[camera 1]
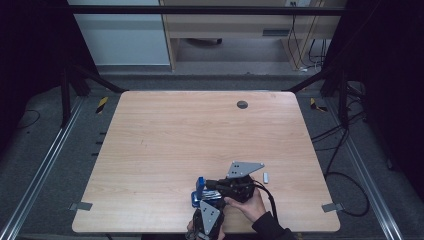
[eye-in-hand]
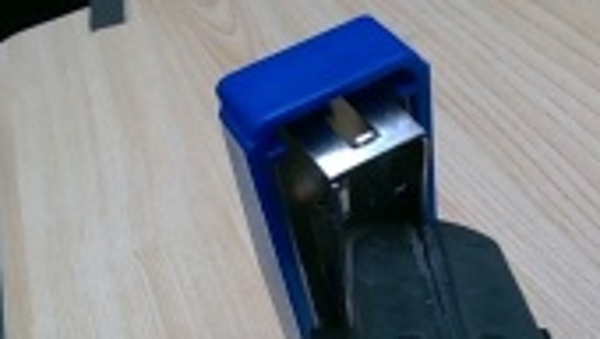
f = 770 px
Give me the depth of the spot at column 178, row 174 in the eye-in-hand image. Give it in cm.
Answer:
roughly 32.0 centimetres
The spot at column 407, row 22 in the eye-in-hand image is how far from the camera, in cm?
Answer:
roughly 37.3 centimetres
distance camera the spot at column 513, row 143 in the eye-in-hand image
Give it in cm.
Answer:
roughly 28.4 centimetres
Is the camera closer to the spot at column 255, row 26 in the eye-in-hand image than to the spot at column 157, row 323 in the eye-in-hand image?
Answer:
no
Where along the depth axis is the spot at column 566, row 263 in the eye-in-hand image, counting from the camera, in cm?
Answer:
roughly 23.2 centimetres
